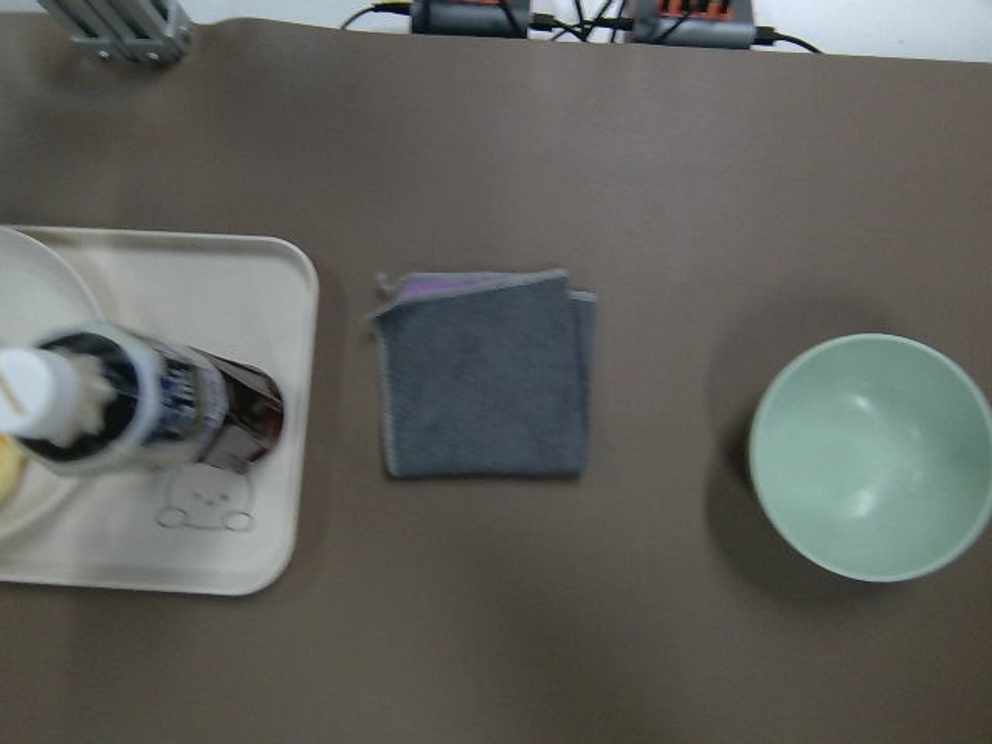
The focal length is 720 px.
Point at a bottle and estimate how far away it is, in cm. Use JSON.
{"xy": [104, 399], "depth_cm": 27.0}
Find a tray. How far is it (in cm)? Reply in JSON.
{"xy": [197, 527], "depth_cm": 43.8}
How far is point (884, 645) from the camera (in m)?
0.426
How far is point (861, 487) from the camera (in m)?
0.431
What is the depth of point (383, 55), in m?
0.474
